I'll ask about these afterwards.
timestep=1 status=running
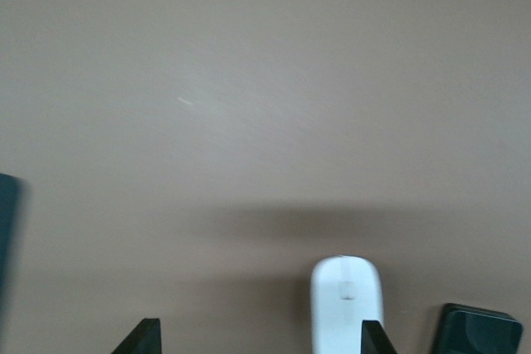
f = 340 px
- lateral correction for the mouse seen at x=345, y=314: Right
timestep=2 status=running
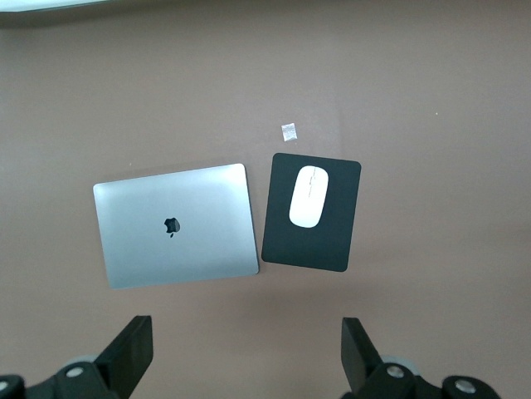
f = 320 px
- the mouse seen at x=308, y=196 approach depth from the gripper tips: 43 cm
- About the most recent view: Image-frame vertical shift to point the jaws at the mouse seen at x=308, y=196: Up
